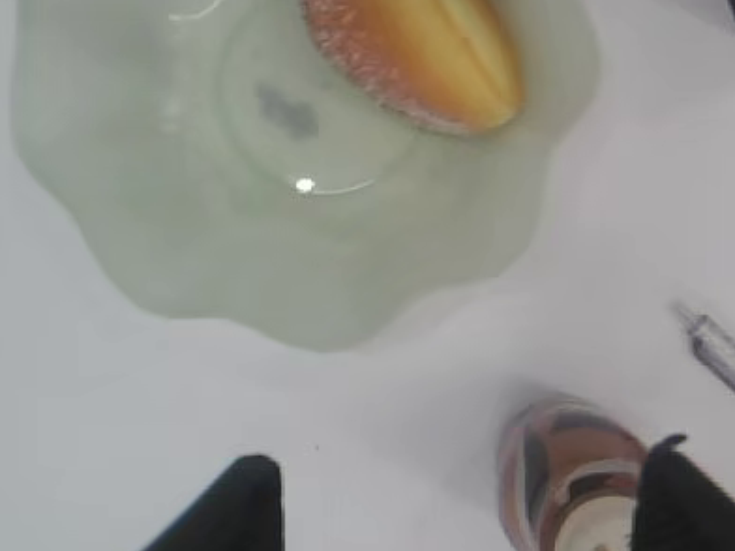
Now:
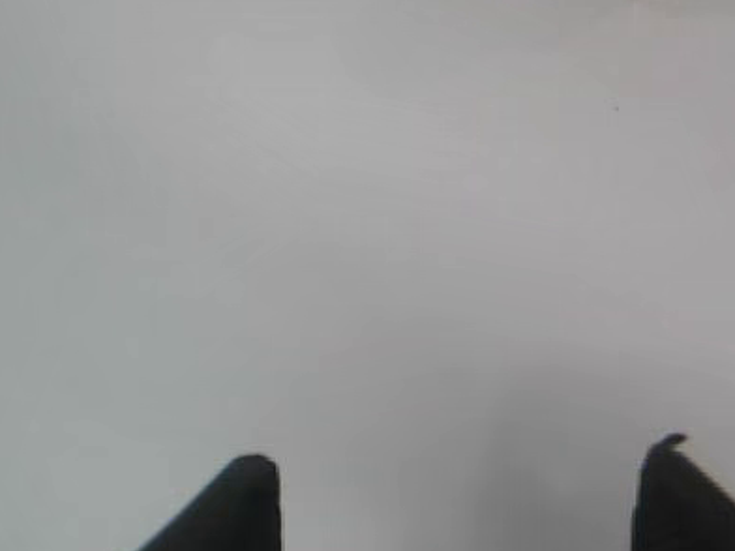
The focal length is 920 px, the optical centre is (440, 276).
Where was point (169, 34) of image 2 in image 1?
out of view
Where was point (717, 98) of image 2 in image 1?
out of view
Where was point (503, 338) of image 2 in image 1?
out of view
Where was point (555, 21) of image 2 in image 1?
out of view
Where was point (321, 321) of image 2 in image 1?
out of view
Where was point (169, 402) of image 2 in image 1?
out of view
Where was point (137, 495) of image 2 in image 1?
out of view
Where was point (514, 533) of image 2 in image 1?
out of view
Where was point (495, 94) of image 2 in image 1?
out of view
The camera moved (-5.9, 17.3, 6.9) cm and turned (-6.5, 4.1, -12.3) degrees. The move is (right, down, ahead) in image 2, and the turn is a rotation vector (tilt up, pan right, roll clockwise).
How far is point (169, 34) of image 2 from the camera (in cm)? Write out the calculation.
Match in image 1: out of view, so can't triangulate
Estimated depth: about 32.6 cm
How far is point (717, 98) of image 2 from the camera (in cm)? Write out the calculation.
Match in image 1: out of view, so can't triangulate
Estimated depth: about 33.1 cm
